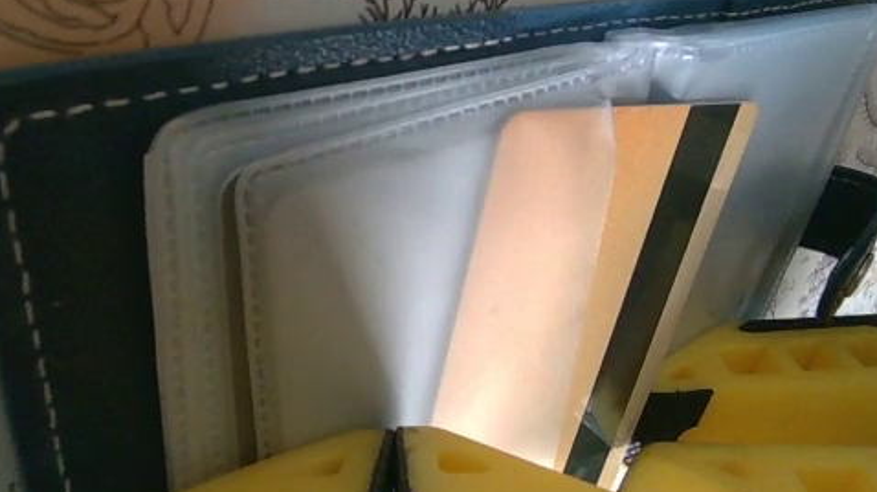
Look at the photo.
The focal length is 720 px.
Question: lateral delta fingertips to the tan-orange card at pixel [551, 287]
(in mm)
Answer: right 22 mm

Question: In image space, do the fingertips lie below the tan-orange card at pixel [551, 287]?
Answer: yes

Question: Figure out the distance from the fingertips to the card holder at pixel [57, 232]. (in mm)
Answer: around 54 mm

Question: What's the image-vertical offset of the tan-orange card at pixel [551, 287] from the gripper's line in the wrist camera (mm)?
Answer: up 18 mm

